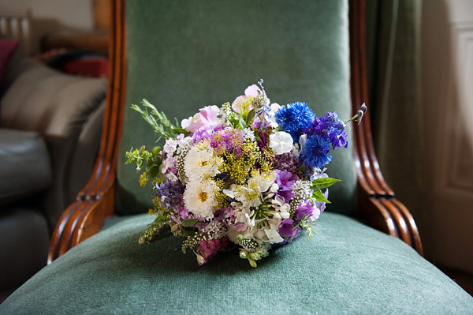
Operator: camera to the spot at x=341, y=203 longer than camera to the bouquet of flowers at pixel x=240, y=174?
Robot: yep
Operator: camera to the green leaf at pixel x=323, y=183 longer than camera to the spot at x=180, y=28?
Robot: nope
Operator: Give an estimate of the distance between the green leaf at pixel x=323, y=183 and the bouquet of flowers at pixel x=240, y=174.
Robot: roughly 11.1 cm
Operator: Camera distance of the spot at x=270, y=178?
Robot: roughly 66.8 cm
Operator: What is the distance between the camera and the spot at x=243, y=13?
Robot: roughly 98.2 cm
